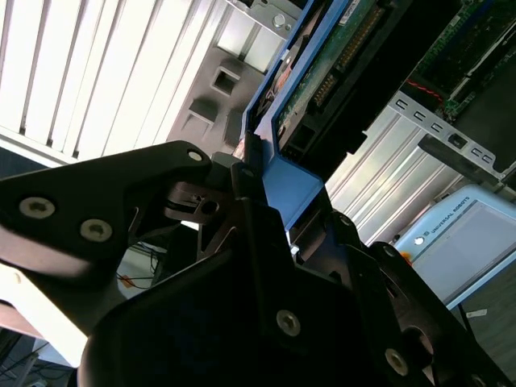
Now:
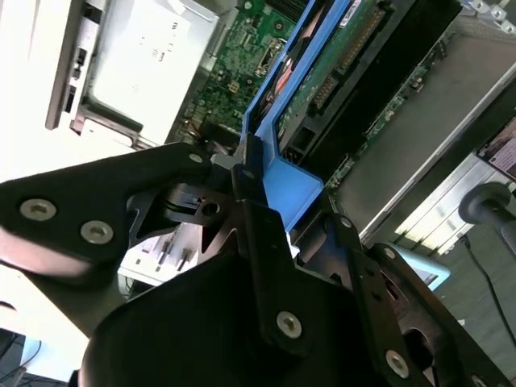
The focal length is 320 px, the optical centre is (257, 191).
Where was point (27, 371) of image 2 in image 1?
[40, 357]
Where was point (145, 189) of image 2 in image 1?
on the gripper
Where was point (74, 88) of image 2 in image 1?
out of view
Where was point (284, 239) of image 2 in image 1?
on the gripper
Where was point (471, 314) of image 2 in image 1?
[494, 302]
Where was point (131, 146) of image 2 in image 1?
hidden
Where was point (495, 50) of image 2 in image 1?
out of view
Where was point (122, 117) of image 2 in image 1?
out of view
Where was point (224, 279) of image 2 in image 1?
on the gripper
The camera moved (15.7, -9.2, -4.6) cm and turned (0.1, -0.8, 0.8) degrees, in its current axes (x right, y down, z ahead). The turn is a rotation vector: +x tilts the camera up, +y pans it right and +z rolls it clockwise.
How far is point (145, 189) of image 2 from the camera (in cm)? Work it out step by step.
Same point in image 1: it moves with the camera, so can't triangulate
Depth ~ 8.8 cm
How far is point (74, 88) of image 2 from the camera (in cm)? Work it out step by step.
Same point in image 1: out of view, so can't triangulate
Depth ~ 27.2 cm
